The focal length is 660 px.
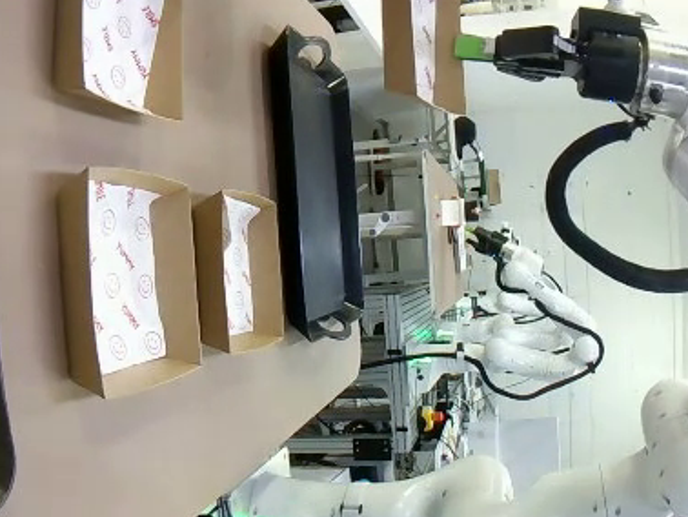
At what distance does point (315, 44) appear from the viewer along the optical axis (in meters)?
0.899

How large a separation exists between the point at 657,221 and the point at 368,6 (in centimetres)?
371.4

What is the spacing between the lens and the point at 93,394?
418 millimetres

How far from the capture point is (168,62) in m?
0.502

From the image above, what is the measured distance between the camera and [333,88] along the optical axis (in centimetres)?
101.1

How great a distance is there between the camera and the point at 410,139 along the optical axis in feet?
14.430

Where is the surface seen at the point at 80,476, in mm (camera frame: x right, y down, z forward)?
(-172, 136, 387)

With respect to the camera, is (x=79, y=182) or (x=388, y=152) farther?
(x=388, y=152)

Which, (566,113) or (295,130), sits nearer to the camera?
(295,130)

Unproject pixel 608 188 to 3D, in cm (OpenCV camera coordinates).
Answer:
(190.0, -54.0, 449.6)

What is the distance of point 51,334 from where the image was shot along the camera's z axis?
14.96 inches

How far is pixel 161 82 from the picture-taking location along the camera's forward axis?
0.502 meters

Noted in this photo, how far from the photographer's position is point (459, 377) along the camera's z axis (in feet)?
10.296

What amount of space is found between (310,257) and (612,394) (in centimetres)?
393.1

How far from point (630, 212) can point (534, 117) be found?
979 mm

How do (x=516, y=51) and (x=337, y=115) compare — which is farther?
(x=337, y=115)

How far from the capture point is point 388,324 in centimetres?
253.3

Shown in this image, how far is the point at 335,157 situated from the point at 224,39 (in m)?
0.377

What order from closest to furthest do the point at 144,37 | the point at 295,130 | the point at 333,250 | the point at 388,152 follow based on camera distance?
the point at 144,37, the point at 295,130, the point at 333,250, the point at 388,152

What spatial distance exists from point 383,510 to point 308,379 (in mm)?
264

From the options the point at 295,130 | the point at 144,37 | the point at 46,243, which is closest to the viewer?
the point at 46,243

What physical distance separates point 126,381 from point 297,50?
537 millimetres

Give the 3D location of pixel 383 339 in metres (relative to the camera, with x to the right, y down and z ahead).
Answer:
(0.151, 0.311, 2.528)
